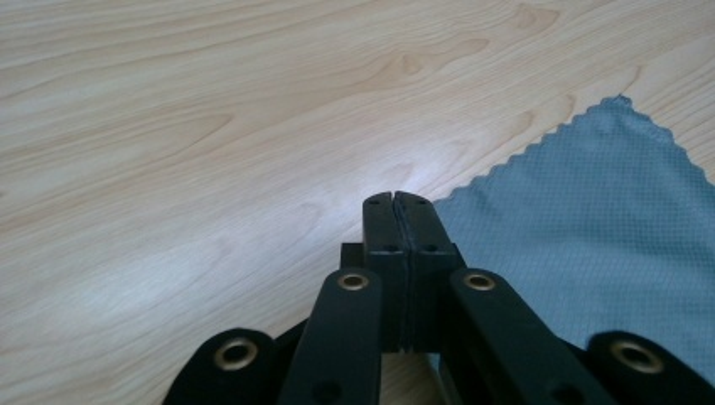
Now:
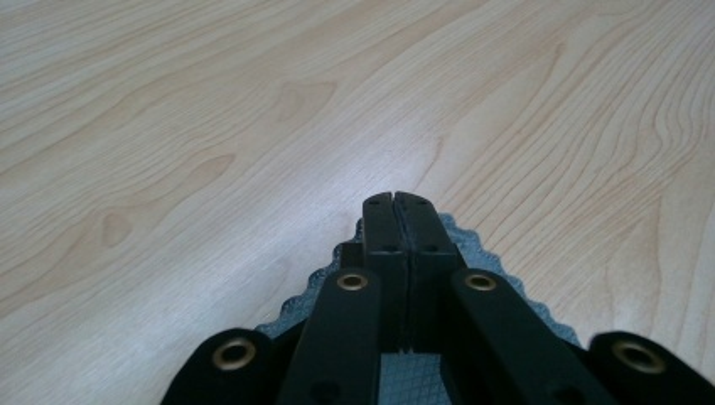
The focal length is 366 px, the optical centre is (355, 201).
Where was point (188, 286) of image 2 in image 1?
[464, 109]
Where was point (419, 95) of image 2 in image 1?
[621, 34]
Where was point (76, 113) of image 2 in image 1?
out of view
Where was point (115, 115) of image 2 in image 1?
out of view
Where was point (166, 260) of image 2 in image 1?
[448, 91]
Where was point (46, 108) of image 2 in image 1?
out of view
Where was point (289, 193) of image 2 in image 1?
[529, 73]
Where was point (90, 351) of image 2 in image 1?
[404, 130]
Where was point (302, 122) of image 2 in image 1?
[536, 31]
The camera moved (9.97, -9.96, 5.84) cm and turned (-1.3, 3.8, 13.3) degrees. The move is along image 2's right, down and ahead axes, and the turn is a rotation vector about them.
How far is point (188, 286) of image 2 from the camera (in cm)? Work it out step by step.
Match in image 1: (464, 109)
Lens distortion: small
Corrected for the turn = (464, 109) rotated by (1.3, -3.8, -13.3) degrees = (414, 82)
Disparity in x = 414 - 188 = 226 px
Pixels from centre = 414 - 355 = 59 px
Depth = (focal length * move right - pixels from centre * move ahead) / disparity = (366 * 9.97 - 59 * 5.84) / 226 = (3649.02 - 344.56) / 226 = 3304.46 / 226 = 14.6 cm
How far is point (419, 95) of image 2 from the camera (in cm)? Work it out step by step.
Match in image 1: (621, 34)
Lens distortion: small
Corrected for the turn = (621, 34) rotated by (1.3, -3.8, -13.3) degrees = (544, -22)
Disparity in x = 544 - 419 = 125 px
Pixels from centre = 544 - 355 = 189 px
Depth = (focal length * move right - pixels from centre * move ahead) / disparity = (366 * 9.97 - 189 * 5.84) / 125 = (3649.02 - 1103.76) / 125 = 2545.26 / 125 = 20.4 cm
